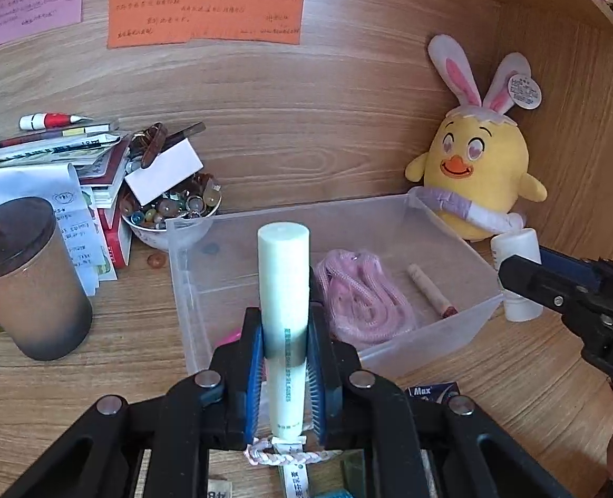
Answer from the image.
Relative to the camera, pixel column 332, row 144 sits at a depth of 40.8 centimeters.
Looking at pixel column 231, row 54 and pixel column 152, row 425, what sits nearer the lens is pixel column 152, row 425.
Comparing how far pixel column 240, row 170 and pixel column 78, row 405 are from the camera, the farther is pixel column 240, row 170.
The depth of pixel column 460, row 18 is 33.4 centimeters.
Pixel column 161, row 74 lies at roughly 28.0 centimeters from the camera.
